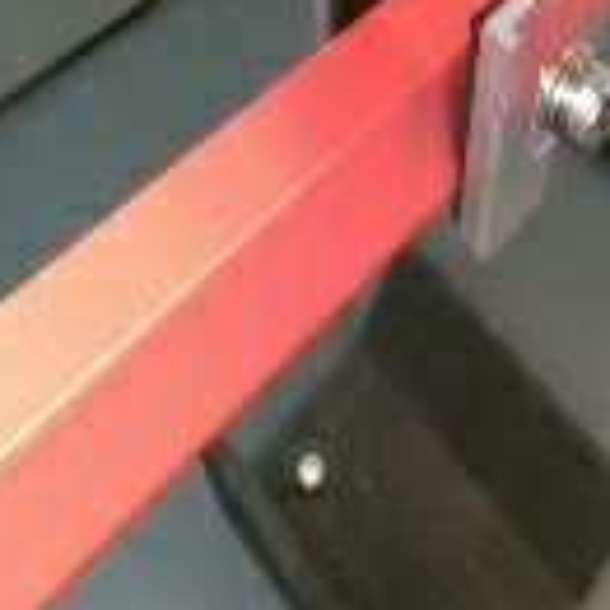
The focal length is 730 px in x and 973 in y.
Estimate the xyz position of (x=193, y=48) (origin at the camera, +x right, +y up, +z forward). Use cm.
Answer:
(-6.1, 10.6, 40.6)

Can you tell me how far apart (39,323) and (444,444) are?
210 millimetres

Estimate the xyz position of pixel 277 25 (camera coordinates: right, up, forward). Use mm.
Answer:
(-15, 118, 410)

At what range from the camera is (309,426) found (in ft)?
0.98

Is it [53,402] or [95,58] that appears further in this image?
[95,58]

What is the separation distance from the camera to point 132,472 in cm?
11.3

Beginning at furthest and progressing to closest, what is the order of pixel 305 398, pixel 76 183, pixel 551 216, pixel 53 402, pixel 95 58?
pixel 95 58 > pixel 76 183 > pixel 551 216 > pixel 305 398 > pixel 53 402

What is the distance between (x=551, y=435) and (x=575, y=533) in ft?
0.09

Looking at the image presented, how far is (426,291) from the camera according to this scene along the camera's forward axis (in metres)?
0.29

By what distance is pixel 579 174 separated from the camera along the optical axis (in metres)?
0.35

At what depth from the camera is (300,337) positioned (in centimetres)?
12.8

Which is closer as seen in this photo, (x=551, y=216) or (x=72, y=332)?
(x=72, y=332)

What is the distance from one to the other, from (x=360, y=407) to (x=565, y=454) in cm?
8.4

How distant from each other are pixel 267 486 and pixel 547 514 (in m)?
0.11

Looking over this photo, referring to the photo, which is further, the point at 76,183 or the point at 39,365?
the point at 76,183

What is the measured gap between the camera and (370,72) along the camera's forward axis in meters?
0.13

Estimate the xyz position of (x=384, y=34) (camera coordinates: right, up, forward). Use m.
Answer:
(0.015, 0.037, 0.132)

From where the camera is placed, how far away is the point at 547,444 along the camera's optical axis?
0.26 metres

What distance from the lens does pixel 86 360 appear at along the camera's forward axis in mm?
103

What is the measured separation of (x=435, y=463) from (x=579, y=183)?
13.9cm

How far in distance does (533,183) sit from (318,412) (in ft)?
0.56

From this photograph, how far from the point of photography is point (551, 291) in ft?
1.07

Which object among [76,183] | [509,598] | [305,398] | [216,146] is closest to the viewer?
[216,146]
